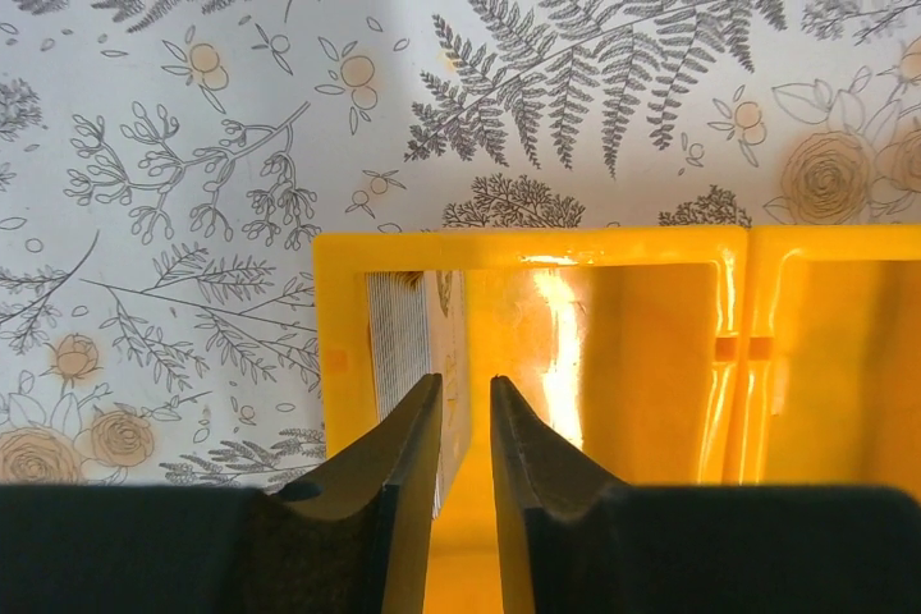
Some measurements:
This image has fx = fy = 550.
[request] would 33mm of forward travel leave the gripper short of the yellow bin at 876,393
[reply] Yep
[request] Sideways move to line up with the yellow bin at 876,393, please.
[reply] 18.4cm to the right, approximately.
